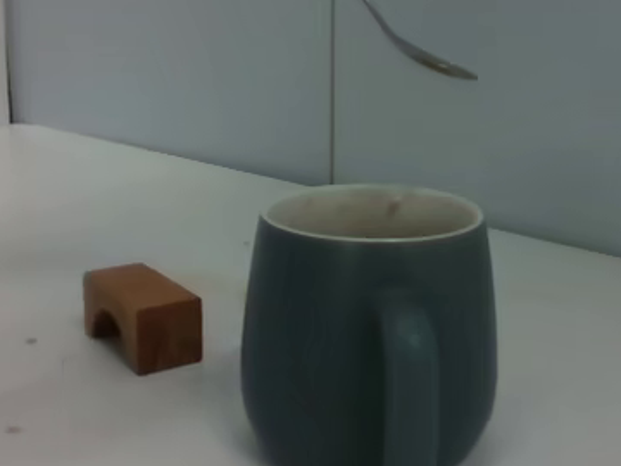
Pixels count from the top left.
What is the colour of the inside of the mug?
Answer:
The inside of the mug is off-white.
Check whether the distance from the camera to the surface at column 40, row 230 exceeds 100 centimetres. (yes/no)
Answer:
No.
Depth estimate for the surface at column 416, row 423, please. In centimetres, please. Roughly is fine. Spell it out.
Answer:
Thirty-one centimetres.
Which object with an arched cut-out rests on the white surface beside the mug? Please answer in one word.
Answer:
Block
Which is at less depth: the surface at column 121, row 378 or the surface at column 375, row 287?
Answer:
The surface at column 375, row 287.
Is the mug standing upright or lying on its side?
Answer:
Standing upright
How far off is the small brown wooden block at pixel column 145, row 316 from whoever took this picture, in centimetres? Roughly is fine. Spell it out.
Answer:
Forty-four centimetres.
